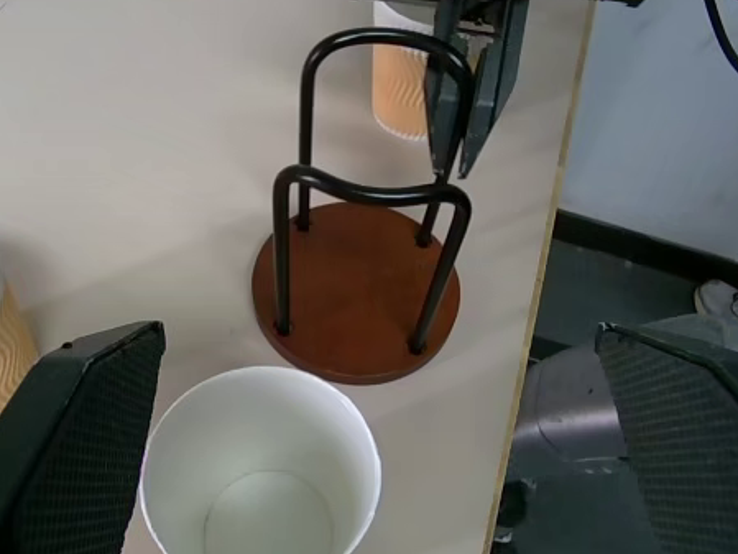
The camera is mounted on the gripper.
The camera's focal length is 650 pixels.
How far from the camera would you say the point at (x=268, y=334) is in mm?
312 millimeters.
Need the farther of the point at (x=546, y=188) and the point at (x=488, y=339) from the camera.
The point at (x=546, y=188).
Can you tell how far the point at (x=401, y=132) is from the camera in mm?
398 millimeters.
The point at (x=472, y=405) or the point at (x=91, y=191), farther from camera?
The point at (x=91, y=191).
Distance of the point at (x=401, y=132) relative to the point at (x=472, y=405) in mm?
175 millimeters.
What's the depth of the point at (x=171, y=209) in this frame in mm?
356 millimeters.
